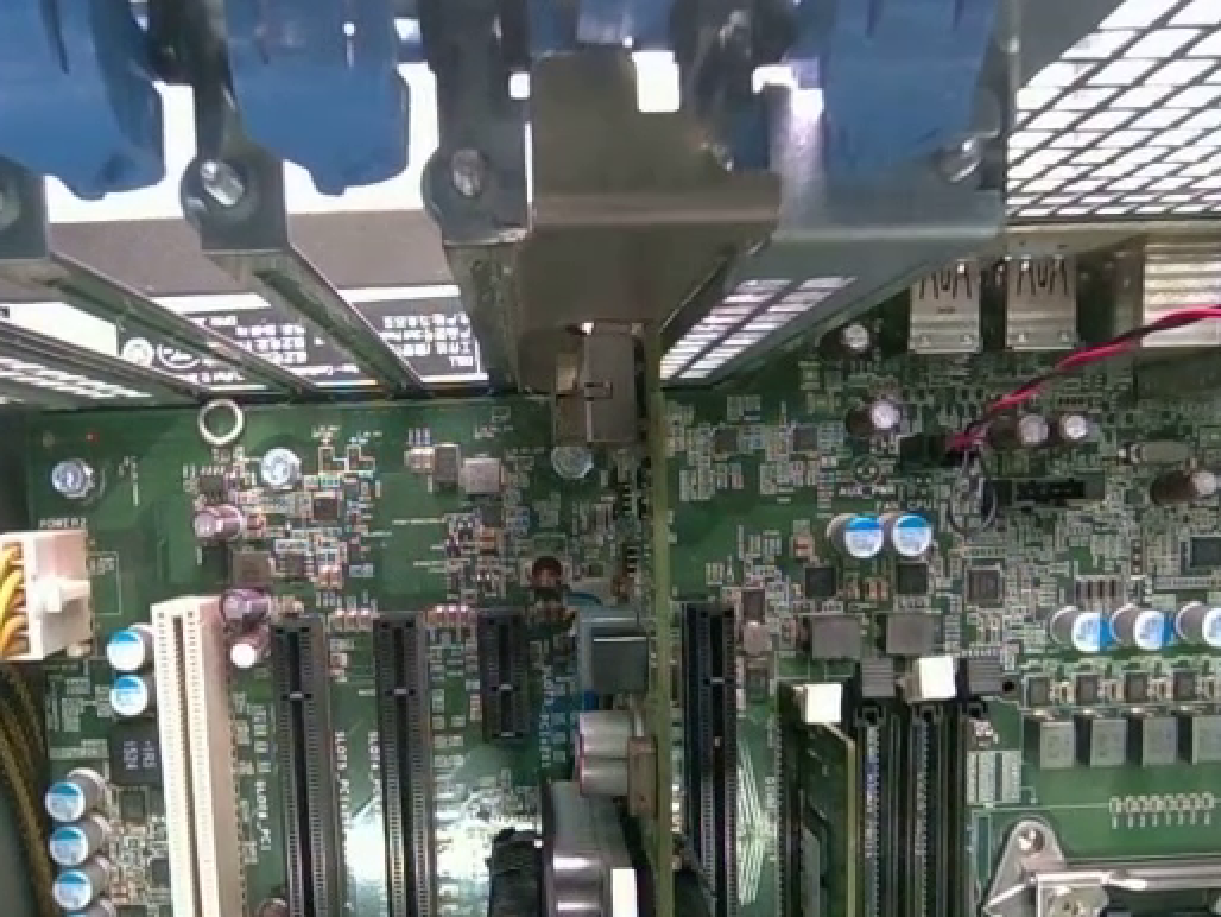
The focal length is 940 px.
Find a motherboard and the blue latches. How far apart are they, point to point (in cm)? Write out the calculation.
Motherboard: pixel (374, 504), depth ≈ 18.7 cm
Blue latches: pixel (312, 93), depth ≈ 6.6 cm
Gap across the image ≈ 2.6 cm
Depth gap = 18.7 − 6.6 = 12.1 cm
Straight-line distance = √(gap across the image² + depth gap²) = √(2.6² + 12.1²) = 12.4 cm
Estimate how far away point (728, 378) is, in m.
0.182
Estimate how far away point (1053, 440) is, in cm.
17.9
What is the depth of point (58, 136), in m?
0.067
